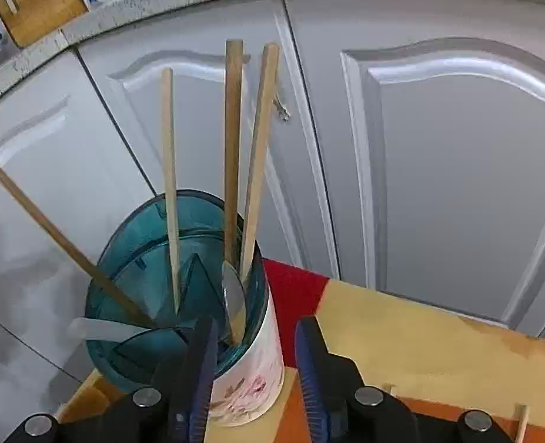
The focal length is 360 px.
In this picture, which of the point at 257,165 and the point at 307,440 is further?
the point at 307,440

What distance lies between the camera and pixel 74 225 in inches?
26.67

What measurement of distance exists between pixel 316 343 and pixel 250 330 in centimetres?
8.0

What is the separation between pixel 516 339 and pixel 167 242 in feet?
0.941

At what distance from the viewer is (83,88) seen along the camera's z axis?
24.55 inches

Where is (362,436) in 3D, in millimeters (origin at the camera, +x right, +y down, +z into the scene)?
(21, 48, 69)

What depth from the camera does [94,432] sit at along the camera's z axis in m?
0.063

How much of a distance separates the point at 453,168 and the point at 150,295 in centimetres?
39.1

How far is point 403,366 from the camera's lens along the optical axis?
255mm

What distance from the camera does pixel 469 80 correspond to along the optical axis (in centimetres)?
33.6

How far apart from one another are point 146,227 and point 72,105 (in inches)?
21.12

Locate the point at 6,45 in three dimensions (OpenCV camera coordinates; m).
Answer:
(-0.722, -0.501, 0.714)

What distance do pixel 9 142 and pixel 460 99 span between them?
69.8 cm

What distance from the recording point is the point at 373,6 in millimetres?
327

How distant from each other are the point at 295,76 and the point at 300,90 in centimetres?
2.2

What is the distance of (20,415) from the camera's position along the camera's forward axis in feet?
1.906

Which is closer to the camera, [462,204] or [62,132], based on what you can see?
[462,204]

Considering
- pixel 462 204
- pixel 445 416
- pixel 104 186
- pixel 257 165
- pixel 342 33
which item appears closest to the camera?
pixel 257 165

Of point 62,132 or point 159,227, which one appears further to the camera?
point 62,132

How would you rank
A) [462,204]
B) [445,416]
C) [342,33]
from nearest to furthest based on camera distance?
[445,416] → [342,33] → [462,204]

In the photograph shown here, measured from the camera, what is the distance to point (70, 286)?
2.255 feet

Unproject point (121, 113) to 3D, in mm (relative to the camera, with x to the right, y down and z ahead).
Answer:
(-306, -225, 674)

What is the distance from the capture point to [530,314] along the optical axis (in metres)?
0.531
